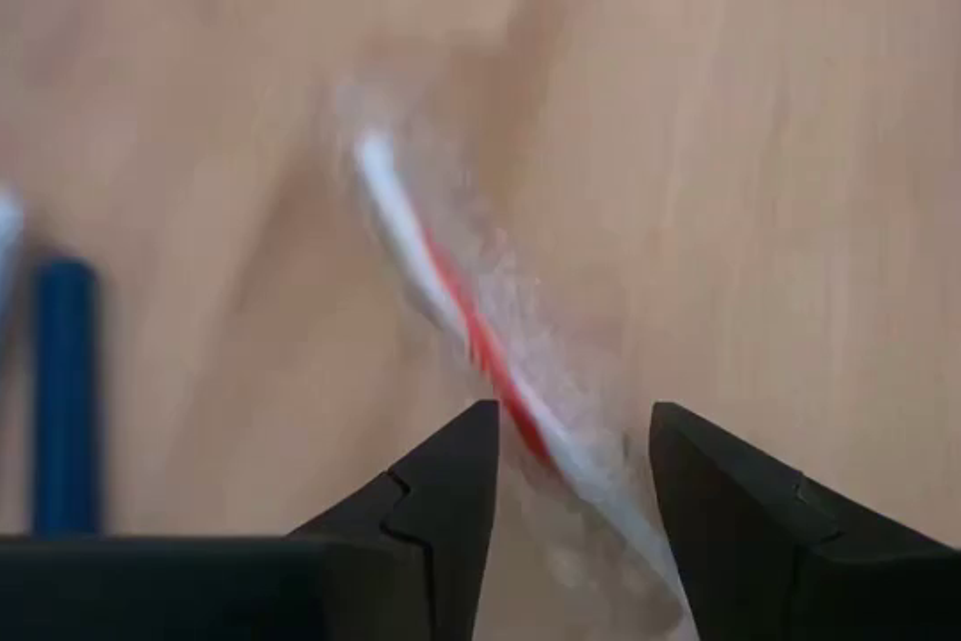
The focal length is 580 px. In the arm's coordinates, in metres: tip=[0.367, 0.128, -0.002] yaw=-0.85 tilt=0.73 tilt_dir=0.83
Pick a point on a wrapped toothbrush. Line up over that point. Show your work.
Wrapped toothbrush: at (499, 385)
Where the gripper would land: (587, 431)
Offset right in the image ≈ -0.018 m
Offset up in the image ≈ 0.009 m
Image right, in the arm's axes = (cos(yaw), sin(yaw)) = (cos(-0.85), sin(-0.85)) = (0.660, -0.751)
Image up, in the arm's axes = (-sin(yaw), cos(yaw)) = (0.751, 0.660)
Move = offset right * image right + offset up * image up = -0.018 * (0.660, -0.751) + 0.009 * (0.751, 0.660) = (-0.005, 0.019) m
Target = tip + move = (0.367, 0.128) + (-0.005, 0.019) = (0.362, 0.147) m
Distance to move = sqrt((-0.005)^2 + 0.019^2) = 0.01965 m
Already lined up (within 0.02 m)? 0.01965 < 0.02, so yes
